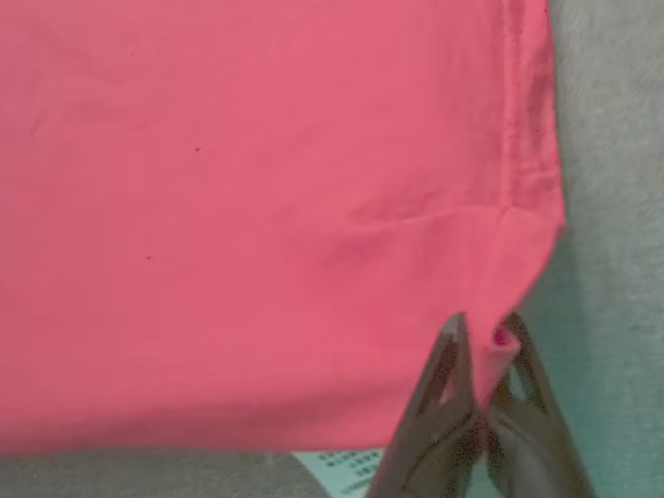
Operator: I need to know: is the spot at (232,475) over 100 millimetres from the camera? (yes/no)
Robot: yes
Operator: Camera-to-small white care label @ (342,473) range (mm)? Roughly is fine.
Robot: 152 millimetres
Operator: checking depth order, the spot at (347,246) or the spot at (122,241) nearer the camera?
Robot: the spot at (347,246)
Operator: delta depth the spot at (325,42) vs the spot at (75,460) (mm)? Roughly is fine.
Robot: 34 millimetres
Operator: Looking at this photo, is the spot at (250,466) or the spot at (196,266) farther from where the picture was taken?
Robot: the spot at (196,266)
